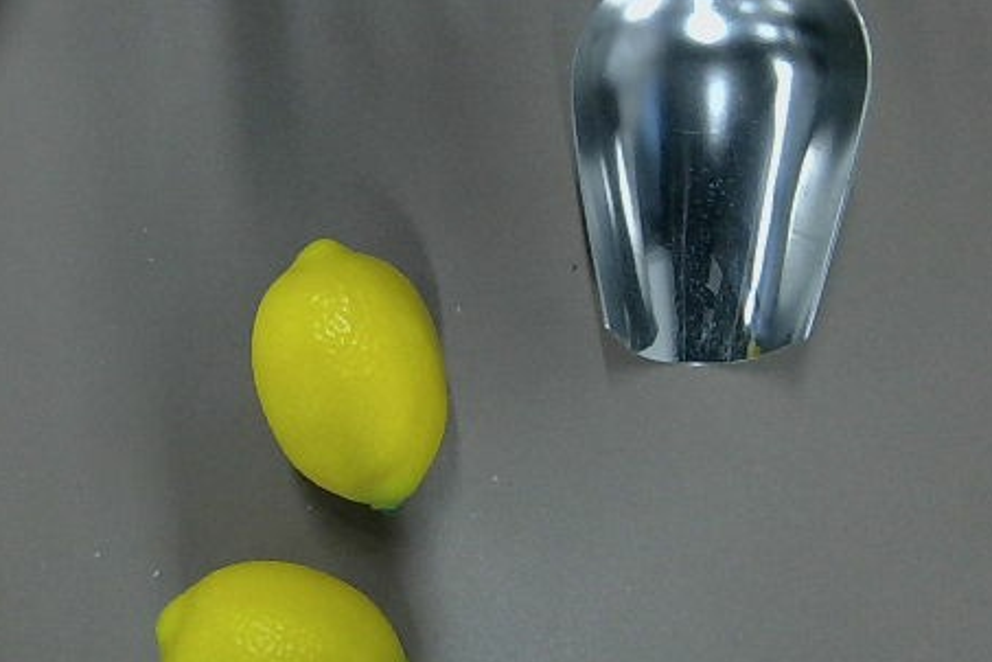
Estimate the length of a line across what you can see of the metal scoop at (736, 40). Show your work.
Actual size ≈ 9.2 cm
Edges: (583, 40), (868, 40)
Apparent size = 868 − 583 = 285 px
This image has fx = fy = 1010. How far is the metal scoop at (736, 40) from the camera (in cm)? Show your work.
Distance = focal length × actual size / apparent size = 1010 × 9.2 / 285 = 32.6 cm
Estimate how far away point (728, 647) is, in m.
0.361
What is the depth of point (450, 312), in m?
0.380
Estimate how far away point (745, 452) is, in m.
0.365
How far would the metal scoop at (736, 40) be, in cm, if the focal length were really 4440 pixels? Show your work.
Distance = focal length × actual size / apparent size = 4440 × 9.2 / 285 = 143.3 cm
